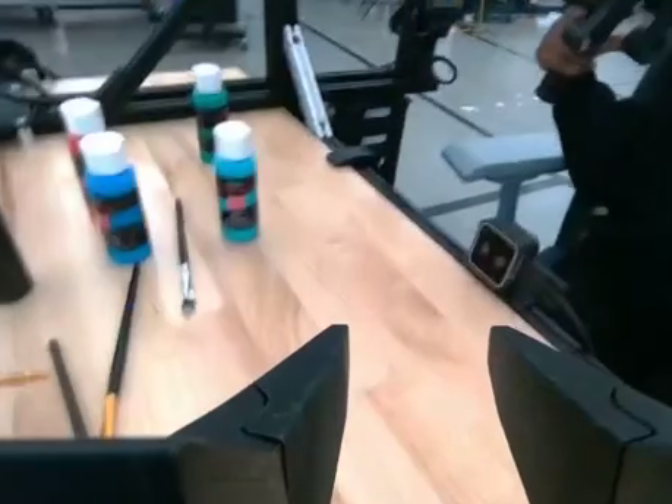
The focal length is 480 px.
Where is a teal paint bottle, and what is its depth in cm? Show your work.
Position in the image: (210, 95)
Opposite edges: (210, 63), (210, 163)
Span in the image = 163 − 63 = 100 px
Actual span ≈ 10.2 cm
Depth = focal length × actual span ÷ span in the image = 480 × 10.2 ÷ 100 = 49.0 cm
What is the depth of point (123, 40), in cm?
344.3
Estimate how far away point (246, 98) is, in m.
0.647
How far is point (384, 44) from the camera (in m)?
4.235
